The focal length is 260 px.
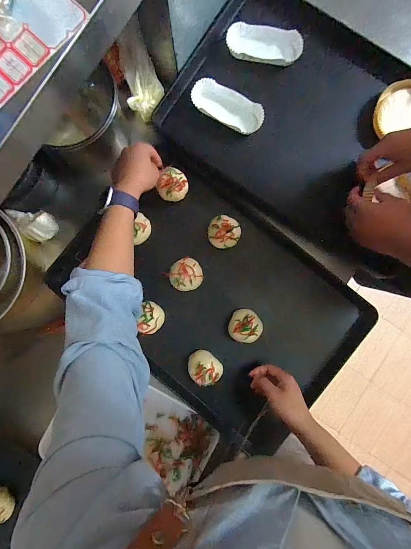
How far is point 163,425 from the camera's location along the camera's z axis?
555mm

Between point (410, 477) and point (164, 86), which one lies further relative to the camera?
point (410, 477)

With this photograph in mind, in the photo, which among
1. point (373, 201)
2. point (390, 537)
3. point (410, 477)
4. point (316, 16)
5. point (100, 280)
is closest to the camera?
point (390, 537)

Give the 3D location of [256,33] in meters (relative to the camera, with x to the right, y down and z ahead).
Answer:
(0.109, -0.513, 0.556)

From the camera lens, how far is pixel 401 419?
1389mm

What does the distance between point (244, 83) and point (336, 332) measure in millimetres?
573

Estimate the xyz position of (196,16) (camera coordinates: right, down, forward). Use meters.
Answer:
(-0.018, -0.492, 0.498)

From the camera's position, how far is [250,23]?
1.826ft

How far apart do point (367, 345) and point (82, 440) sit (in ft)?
4.906

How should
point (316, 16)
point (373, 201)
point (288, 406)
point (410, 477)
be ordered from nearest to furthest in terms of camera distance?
point (288, 406) → point (373, 201) → point (316, 16) → point (410, 477)

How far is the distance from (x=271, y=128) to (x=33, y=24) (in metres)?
0.441

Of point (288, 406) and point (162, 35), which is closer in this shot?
point (288, 406)

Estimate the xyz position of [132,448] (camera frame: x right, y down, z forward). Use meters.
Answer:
(-0.065, 0.156, 0.234)

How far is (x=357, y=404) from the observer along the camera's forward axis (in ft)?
4.482

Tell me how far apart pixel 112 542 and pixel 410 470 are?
1.857 m

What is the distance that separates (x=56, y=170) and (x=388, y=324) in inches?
60.31

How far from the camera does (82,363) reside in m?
0.273

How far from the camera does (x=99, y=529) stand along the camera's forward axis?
6.15 inches

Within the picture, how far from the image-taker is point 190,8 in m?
0.474

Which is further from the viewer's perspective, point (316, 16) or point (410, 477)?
point (410, 477)

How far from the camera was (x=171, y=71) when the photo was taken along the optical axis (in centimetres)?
56.3

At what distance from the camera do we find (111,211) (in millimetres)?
397

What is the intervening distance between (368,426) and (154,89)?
69.19 inches
